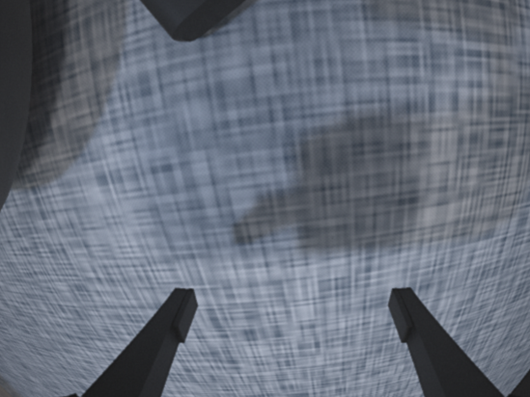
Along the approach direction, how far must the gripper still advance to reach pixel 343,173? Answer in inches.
Estimated 1.4 inches.
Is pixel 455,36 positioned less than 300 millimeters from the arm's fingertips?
yep
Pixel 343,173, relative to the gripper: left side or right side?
I'm going with right.
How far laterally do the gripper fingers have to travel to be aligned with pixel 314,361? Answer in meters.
0.015 meters right, roughly.
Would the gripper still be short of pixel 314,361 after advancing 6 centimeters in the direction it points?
nope
